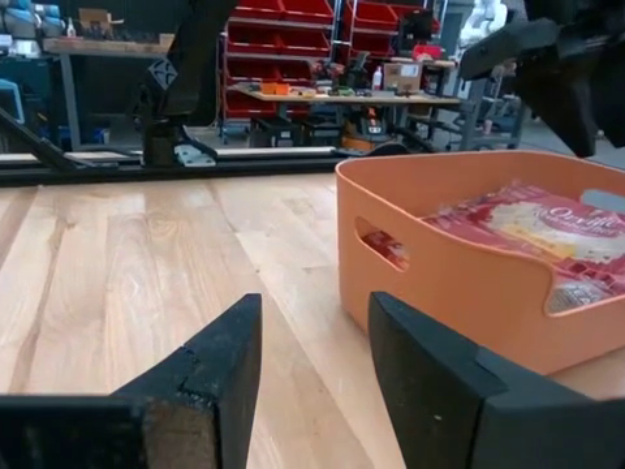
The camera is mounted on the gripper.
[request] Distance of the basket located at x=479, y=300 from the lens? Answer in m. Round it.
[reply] Roughly 0.2 metres from the viewpoint.
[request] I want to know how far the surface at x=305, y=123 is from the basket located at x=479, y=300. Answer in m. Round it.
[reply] About 2.9 metres.
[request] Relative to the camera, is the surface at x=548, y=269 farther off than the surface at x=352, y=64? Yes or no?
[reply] No.
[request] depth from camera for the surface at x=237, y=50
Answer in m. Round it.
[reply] Somewhere near 3.5 metres.
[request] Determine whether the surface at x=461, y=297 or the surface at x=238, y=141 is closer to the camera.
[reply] The surface at x=461, y=297 is closer.
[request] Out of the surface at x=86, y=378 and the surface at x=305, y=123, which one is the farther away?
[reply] The surface at x=305, y=123 is farther.
